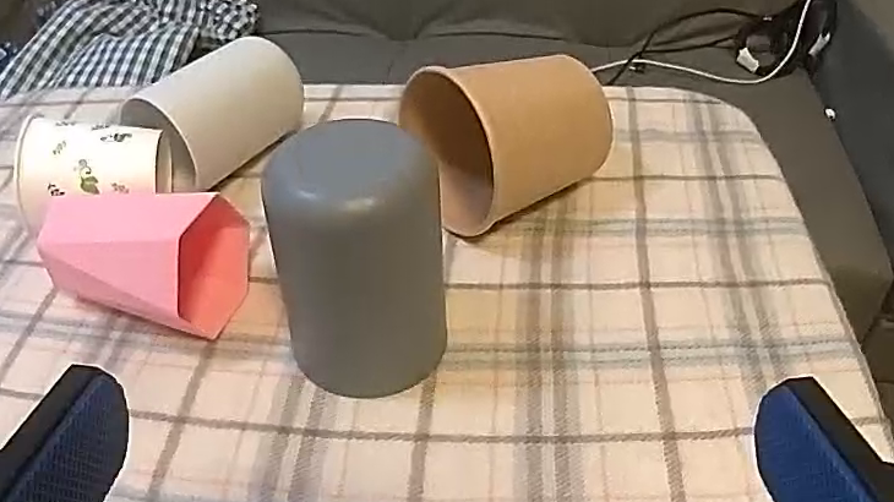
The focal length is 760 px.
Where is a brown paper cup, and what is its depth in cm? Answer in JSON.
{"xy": [505, 138], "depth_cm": 35.7}
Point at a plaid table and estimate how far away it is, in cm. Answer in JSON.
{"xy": [568, 437], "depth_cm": 28.9}
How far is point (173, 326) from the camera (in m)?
0.328
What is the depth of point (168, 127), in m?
0.403
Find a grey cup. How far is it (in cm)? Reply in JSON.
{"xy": [359, 255], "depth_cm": 27.2}
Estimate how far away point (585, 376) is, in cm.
31.6
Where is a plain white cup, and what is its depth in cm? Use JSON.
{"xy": [217, 105], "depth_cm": 41.5}
